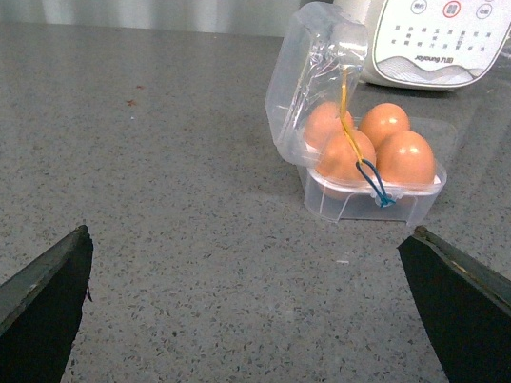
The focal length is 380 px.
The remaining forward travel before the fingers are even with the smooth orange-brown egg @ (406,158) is 14.1 centimetres.
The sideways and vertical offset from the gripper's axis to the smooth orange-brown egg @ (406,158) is 12.0 centimetres right and 5.5 centimetres down.
